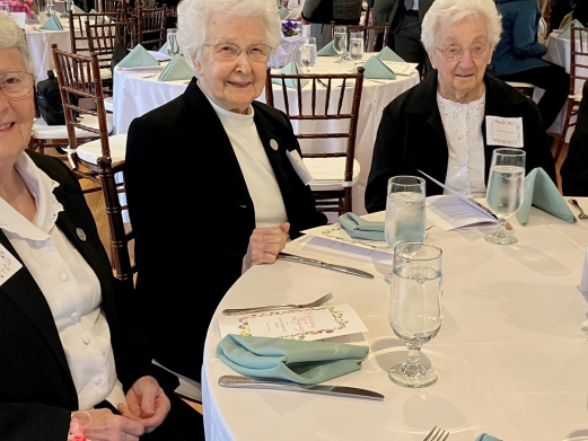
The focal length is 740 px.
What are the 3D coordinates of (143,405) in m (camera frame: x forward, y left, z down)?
(1.52, 0.31, 0.38)

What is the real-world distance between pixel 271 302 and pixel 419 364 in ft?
1.18

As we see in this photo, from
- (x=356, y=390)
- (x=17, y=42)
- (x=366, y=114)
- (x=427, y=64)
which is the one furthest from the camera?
(x=427, y=64)

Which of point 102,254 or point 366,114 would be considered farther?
point 366,114

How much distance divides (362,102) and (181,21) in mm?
1898

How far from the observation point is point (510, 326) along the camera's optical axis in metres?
1.36

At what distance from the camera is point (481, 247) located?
1752 millimetres

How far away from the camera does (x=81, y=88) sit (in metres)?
4.28

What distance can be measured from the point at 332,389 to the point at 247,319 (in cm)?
28

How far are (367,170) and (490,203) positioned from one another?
91.4 inches

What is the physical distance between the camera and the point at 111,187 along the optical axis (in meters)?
1.93

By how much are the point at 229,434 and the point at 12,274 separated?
0.54 metres

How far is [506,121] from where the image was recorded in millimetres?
2389

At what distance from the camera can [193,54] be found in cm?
212

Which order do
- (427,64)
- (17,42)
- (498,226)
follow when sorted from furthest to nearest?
(427,64), (498,226), (17,42)

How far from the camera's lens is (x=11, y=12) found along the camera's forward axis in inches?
254

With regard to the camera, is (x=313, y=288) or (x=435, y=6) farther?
(x=435, y=6)

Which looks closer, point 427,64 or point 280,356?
point 280,356

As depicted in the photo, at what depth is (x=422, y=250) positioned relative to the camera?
1.15 meters

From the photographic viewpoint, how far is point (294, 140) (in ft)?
7.38

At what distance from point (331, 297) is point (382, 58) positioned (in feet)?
11.1

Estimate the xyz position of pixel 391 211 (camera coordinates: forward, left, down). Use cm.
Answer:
(156, -21, -2)

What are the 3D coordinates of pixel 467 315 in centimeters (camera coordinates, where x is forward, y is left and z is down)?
(140, -33, 18)
